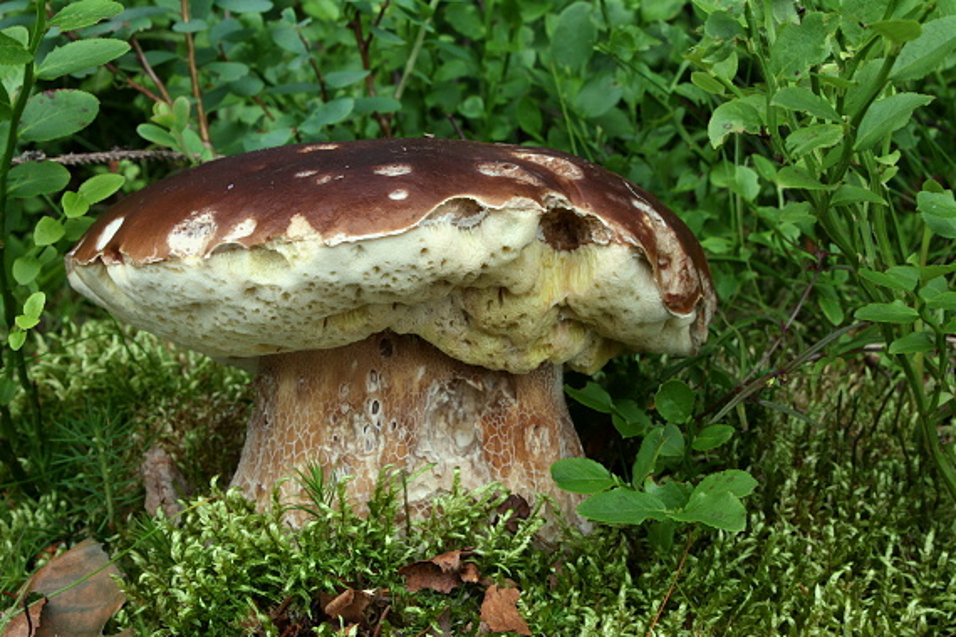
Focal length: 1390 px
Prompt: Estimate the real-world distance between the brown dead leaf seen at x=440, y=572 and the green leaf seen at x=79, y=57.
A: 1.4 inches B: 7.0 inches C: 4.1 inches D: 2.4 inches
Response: B

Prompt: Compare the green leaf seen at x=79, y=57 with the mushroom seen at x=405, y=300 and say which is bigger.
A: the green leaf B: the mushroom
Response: B

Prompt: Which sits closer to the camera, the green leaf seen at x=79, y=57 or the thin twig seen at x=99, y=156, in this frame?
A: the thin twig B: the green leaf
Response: B

